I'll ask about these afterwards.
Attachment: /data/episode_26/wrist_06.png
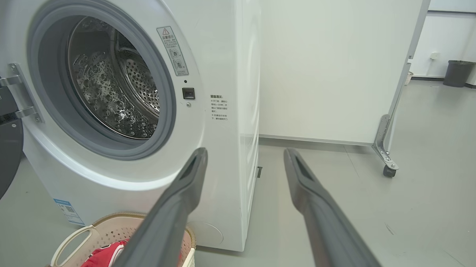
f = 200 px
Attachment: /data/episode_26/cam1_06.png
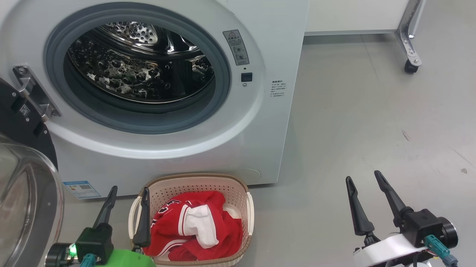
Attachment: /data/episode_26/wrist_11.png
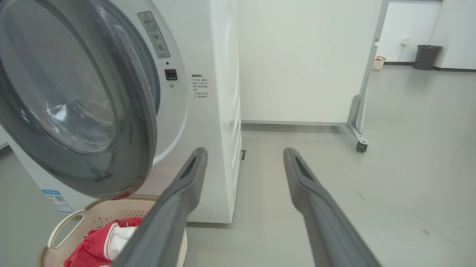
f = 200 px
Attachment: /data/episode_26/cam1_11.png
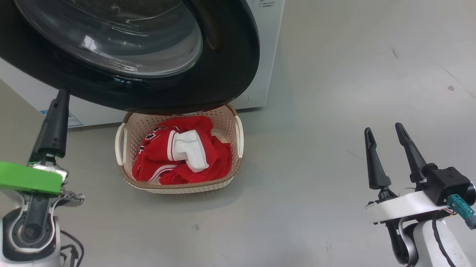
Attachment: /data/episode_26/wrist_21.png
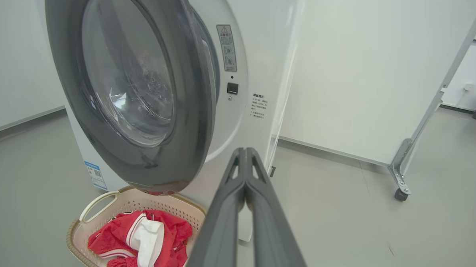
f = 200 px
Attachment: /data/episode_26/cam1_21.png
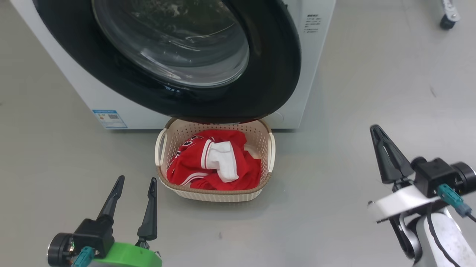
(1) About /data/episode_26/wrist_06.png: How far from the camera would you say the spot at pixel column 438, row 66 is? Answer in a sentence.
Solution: That's 271.2cm.
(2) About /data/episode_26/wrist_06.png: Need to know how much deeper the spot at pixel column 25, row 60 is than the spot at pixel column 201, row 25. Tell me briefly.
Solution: Close to 8.7cm.
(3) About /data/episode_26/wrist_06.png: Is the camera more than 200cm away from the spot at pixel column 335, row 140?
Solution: Nope.
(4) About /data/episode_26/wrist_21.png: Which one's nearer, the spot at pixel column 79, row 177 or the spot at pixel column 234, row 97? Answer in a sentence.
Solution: The spot at pixel column 234, row 97 is closer.
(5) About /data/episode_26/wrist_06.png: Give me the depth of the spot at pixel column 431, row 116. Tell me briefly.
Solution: Roughly 149.0cm.
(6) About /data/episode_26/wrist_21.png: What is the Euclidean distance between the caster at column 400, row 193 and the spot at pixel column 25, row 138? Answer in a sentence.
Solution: I'd say 181.7cm.
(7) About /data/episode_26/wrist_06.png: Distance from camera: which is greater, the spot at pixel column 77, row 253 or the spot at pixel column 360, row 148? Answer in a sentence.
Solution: That would be the spot at pixel column 360, row 148.
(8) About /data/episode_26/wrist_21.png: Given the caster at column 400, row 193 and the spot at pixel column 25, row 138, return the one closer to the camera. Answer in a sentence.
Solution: The caster at column 400, row 193 is the nearer one.
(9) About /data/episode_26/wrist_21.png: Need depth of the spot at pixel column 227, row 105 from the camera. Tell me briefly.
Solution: Approximately 41.1cm.
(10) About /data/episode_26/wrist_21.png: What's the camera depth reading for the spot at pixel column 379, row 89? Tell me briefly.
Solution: Around 83.3cm.
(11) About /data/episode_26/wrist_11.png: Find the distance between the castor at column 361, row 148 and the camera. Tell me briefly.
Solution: Around 92.2cm.
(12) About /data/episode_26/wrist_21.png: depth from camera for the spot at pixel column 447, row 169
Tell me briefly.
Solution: Maybe 110.6cm.
